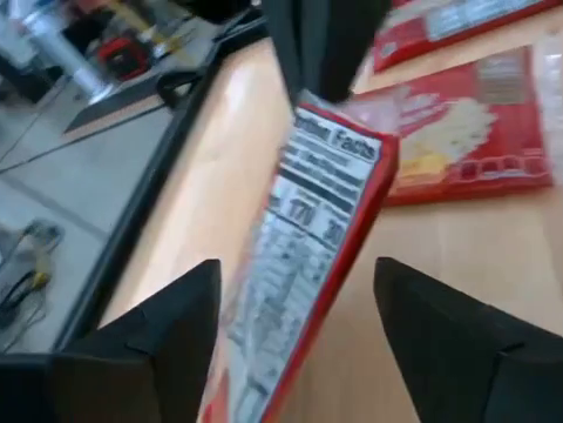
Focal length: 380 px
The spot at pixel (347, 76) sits 11 centimetres from the camera.
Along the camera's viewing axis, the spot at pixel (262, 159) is 33 centimetres out.
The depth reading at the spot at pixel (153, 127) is 285 centimetres.
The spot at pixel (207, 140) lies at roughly 40 centimetres from the camera.
